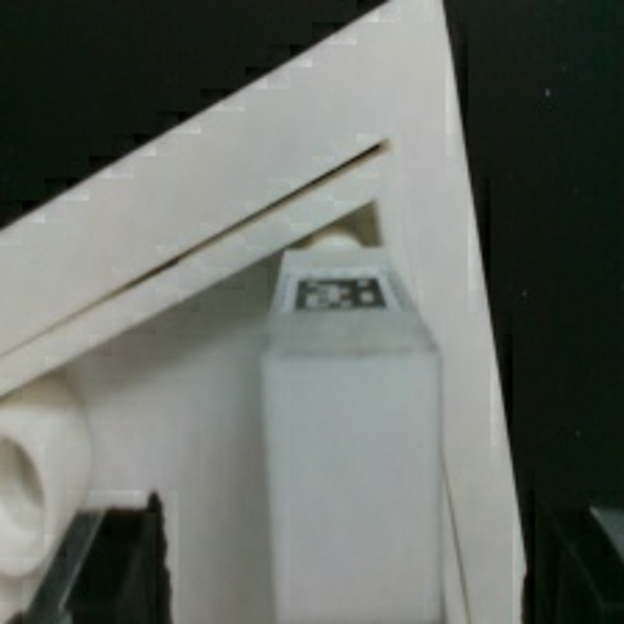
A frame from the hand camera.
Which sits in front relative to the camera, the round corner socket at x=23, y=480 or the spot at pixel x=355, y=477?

spot at pixel x=355, y=477

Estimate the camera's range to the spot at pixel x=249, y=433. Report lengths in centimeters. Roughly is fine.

17

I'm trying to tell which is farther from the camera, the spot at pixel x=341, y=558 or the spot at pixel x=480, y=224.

spot at pixel x=480, y=224

